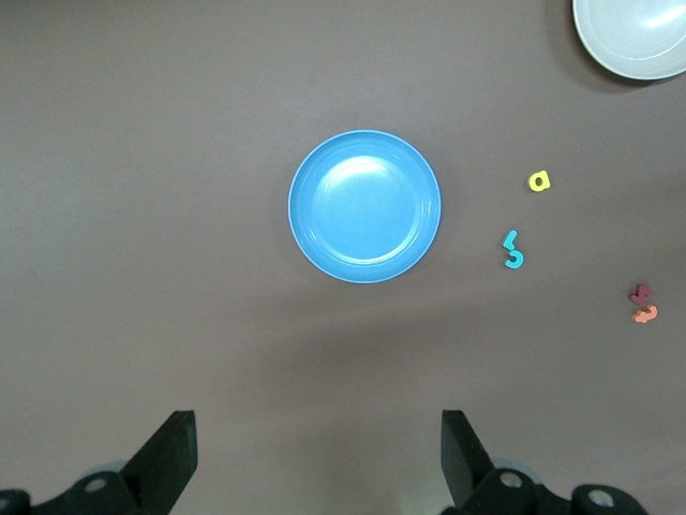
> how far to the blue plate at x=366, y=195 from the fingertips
About 0.417 m straight-line.
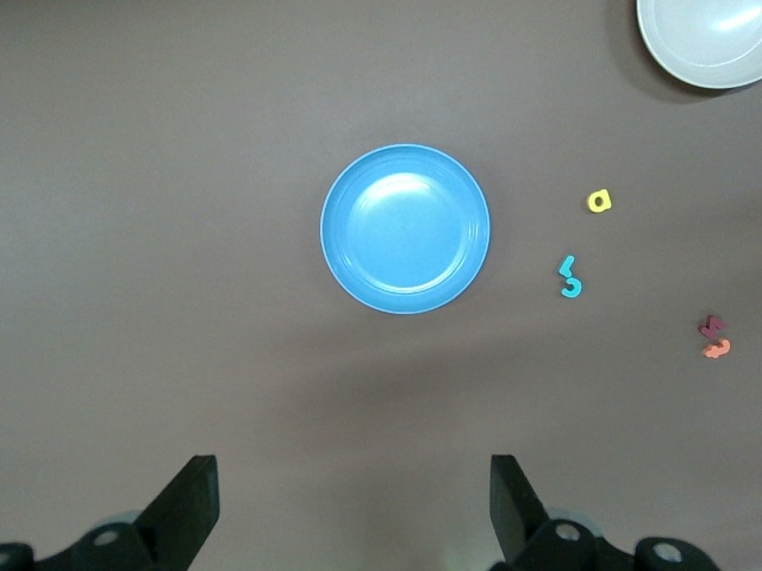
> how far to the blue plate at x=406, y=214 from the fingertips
About 0.417 m straight-line.
